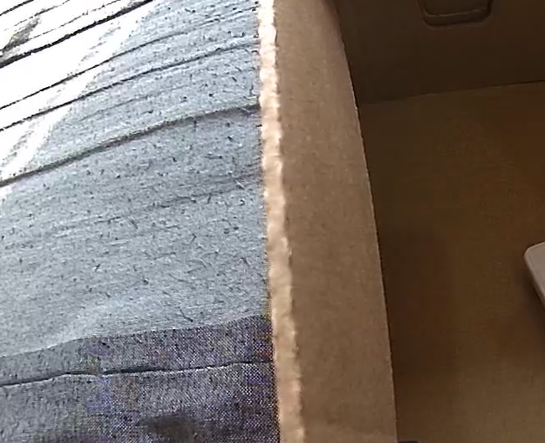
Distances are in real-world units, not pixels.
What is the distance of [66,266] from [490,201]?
7.27 inches

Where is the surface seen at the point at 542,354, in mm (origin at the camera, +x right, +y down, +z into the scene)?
(88, 41, 147)

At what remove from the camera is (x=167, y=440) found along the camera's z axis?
0.559 ft

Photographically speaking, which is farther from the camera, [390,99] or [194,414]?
[390,99]

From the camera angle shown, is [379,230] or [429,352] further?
[379,230]

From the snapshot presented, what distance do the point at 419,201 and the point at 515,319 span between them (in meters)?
0.056

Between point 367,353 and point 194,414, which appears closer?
point 367,353

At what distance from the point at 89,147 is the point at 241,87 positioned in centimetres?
8.7

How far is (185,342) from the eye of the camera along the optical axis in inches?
7.42

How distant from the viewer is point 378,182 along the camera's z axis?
0.637 ft

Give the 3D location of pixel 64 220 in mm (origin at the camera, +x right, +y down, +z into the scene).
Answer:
(-104, -4, 244)

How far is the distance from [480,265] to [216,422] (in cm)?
10.8

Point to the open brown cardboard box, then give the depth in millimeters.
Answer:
(321, 267), 78 millimeters

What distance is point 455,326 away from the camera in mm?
161

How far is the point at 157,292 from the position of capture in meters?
0.204

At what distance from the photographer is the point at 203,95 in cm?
25.7

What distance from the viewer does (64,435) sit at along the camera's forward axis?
0.183 metres

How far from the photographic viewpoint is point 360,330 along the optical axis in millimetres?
86
